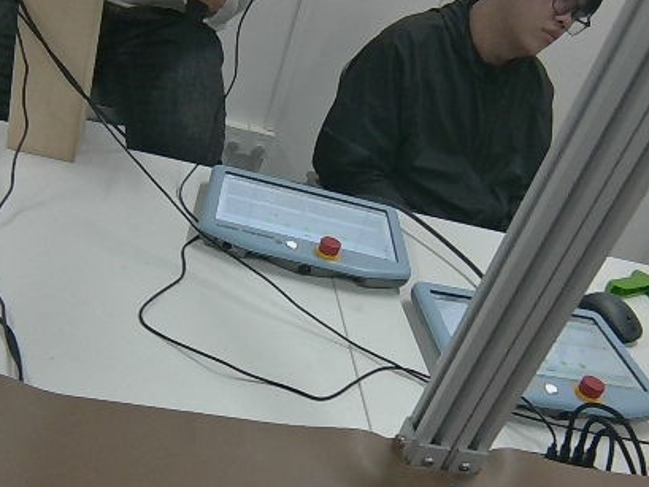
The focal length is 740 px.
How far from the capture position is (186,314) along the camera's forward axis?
0.838m

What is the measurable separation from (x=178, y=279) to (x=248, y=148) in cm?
165.3

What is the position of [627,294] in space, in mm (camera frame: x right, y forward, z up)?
(517, 1267, -87)

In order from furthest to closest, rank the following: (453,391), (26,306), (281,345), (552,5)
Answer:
(552,5) > (281,345) > (26,306) > (453,391)

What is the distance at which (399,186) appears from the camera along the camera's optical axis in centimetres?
153.7

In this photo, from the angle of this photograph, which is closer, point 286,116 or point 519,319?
point 519,319

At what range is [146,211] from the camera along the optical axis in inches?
39.89

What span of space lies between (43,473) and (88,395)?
0.742 feet

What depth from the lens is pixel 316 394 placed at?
0.784 metres

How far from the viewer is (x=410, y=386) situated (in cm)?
84.8

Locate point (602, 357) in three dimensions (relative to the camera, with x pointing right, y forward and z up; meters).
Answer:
(0.372, 0.987, -0.153)

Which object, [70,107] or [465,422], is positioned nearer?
[465,422]

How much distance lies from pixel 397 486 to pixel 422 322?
42.4 centimetres

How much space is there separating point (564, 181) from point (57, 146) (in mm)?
801

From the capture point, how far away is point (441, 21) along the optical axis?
155.0cm

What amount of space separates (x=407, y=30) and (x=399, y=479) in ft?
3.800

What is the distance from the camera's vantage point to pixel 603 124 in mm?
441

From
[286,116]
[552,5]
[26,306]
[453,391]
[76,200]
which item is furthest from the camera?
[286,116]

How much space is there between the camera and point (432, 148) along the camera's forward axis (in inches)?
60.32

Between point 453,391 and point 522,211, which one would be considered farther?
point 453,391

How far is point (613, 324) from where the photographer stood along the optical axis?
3.638 ft

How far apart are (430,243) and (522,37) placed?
0.542 metres

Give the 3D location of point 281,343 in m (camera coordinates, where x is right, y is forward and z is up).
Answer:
(-0.050, 0.845, -0.116)
